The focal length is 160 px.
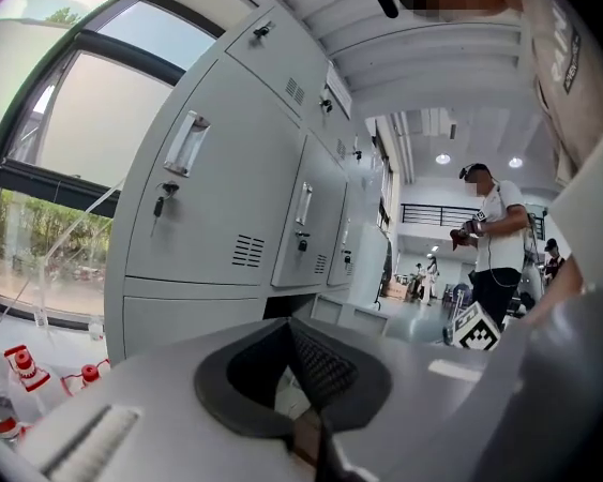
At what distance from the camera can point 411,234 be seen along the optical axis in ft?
19.751

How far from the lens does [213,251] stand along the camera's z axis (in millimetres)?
258

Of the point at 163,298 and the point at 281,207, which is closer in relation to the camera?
the point at 163,298

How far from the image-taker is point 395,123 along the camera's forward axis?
4139mm

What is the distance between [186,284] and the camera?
22.5 cm

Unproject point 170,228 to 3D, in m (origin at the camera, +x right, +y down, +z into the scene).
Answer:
(-0.194, -0.019, 0.198)

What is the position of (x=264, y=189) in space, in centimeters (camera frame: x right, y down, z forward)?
(-7.8, -11.0, 32.6)

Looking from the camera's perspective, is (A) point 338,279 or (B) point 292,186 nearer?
(B) point 292,186

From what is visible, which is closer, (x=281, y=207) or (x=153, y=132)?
(x=153, y=132)

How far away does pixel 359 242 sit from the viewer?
33.63 inches

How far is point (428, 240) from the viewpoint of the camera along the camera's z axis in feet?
18.473

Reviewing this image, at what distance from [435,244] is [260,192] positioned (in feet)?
24.480

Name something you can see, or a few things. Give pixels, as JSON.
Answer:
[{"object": "person", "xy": [495, 230]}]

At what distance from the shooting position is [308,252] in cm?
47.2

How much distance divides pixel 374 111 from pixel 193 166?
209.4 centimetres

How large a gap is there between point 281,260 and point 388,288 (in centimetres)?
526.4

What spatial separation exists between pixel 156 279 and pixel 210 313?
0.119m

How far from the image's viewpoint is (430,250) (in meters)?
5.616
